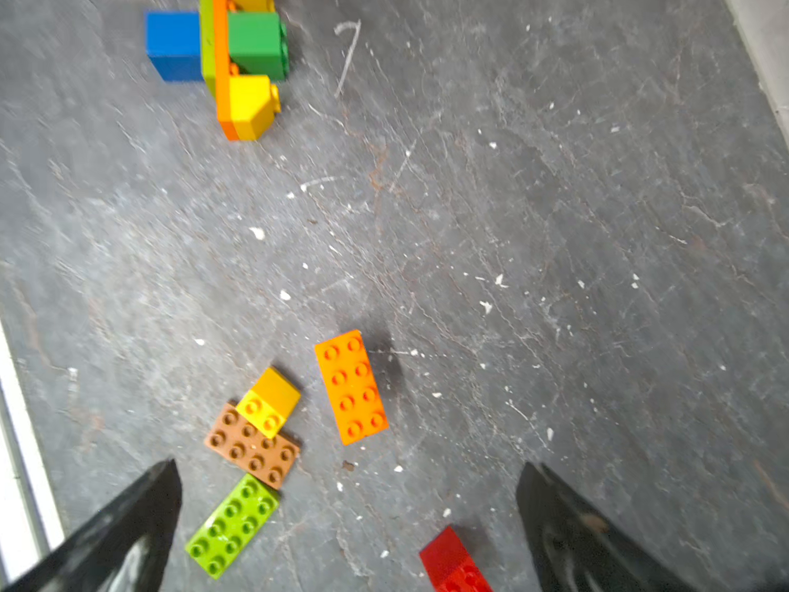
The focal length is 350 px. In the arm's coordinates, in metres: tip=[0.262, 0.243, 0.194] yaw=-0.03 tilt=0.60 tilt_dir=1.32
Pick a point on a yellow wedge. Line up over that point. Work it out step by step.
Yellow wedge: pixel (267, 401)
Where the gripper would land: (326, 386)
Gap right in the picture ≈ -0.040 m
Gap up in the picture ≈ -0.012 m
Picture right, in the arm's axes = (cos(yaw), sin(yaw)) = (cos(-0.03), sin(-0.03)) = (1.000, -0.030)
Picture up, in the arm's axes = (-sin(yaw), cos(yaw)) = (0.030, 1.000)
Move = gap right × picture right + gap up × picture up = -0.040 × (1.000, -0.030) + (-0.012) × (0.030, 1.000) = (-0.040, -0.011) m
New position = tip + move = (0.262, 0.243) + (-0.040, -0.011) = (0.222, 0.232) m
Length of the move = √((-0.040)² + (-0.011)²) = 0.041 m
Lined up before the move (within 0.02 m)? 0.041 ≥ 0.02, so no
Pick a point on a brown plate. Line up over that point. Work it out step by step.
Brown plate: pixel (252, 447)
Where the gripper would land: (326, 386)
Gap right in the picture ≈ -0.051 m
Gap up in the picture ≈ -0.047 m
Picture right, in the arm's axes = (cos(yaw), sin(yaw)) = (cos(-0.03), sin(-0.03)) = (1.000, -0.030)
Picture up, in the arm's axes = (-sin(yaw), cos(yaw)) = (0.030, 1.000)
Move = gap right × picture right + gap up × picture up = -0.051 × (1.000, -0.030) + (-0.047) × (0.030, 1.000) = (-0.052, -0.045) m
New position = tip + move = (0.262, 0.243) + (-0.052, -0.045) = (0.210, 0.198) m
Length of the move = √((-0.052)² + (-0.045)²) = 0.069 m
Lined up before the move (within 0.02 m)? 0.069 ≥ 0.02, so no
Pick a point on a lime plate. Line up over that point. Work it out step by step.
Lime plate: pixel (233, 523)
Where the gripper would land: (326, 386)
Gap right in the picture ≈ -0.062 m
Gap up in the picture ≈ -0.096 m
Picture right, in the arm's axes = (cos(yaw), sin(yaw)) = (cos(-0.03), sin(-0.03)) = (1.000, -0.030)
Picture up, in the arm's axes = (-sin(yaw), cos(yaw)) = (0.030, 1.000)
Move = gap right × picture right + gap up × picture up = -0.062 × (1.000, -0.030) + (-0.096) × (0.030, 1.000) = (-0.065, -0.094) m
New position = tip + move = (0.262, 0.243) + (-0.065, -0.094) = (0.197, 0.149) m
Length of the move = √((-0.065)² + (-0.094)²) = 0.114 m
Lined up before the move (within 0.02 m)? 0.114 ≥ 0.02, so no
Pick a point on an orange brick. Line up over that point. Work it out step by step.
Orange brick: pixel (350, 387)
Where the gripper would land: (326, 386)
Gap right in the picture ≈ 0.016 m
Gap up in the picture ≈ -0.001 m
Picture right, in the arm's axes = (cos(yaw), sin(yaw)) = (cos(-0.03), sin(-0.03)) = (1.000, -0.030)
Picture up, in the arm's axes = (-sin(yaw), cos(yaw)) = (0.030, 1.000)
Move = gap right × picture right + gap up × picture up = 0.016 × (1.000, -0.030) + (-0.001) × (0.030, 1.000) = (0.016, -0.001) m
New position = tip + move = (0.262, 0.243) + (0.016, -0.001) = (0.278, 0.242) m
Length of the move = √(0.016² + (-0.001)²) = 0.016 m
Lined up before the move (within 0.02 m)? 0.016 < 0.02, so yes
